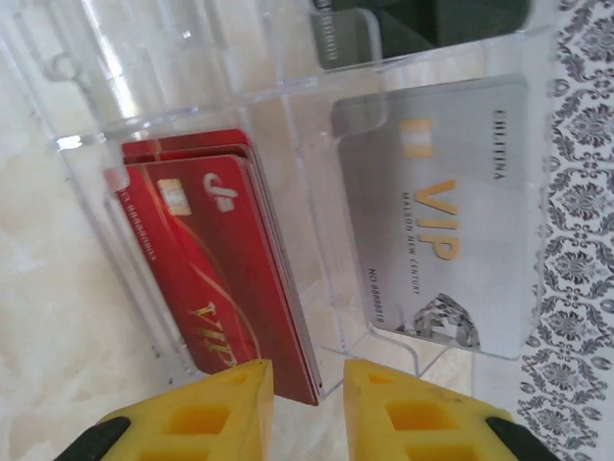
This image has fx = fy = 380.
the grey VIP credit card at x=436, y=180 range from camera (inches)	4.2
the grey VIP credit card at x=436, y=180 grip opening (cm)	5.2
